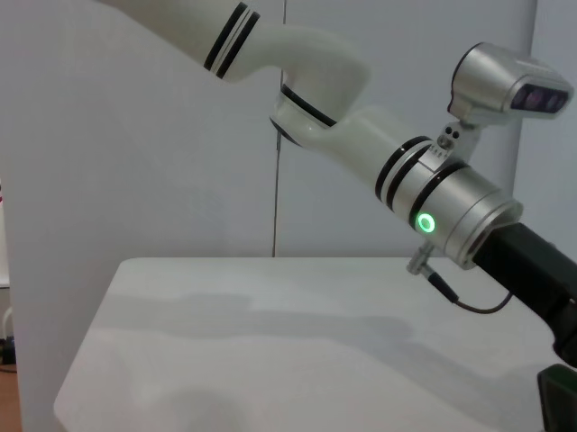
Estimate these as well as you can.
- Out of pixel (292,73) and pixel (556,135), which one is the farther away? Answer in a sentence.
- Of the pair pixel (292,73) and pixel (556,135), the one farther out is pixel (556,135).
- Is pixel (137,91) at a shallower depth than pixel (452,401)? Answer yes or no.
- no
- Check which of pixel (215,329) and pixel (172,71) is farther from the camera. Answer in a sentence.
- Measured from the camera, the farther of pixel (215,329) and pixel (172,71) is pixel (172,71).
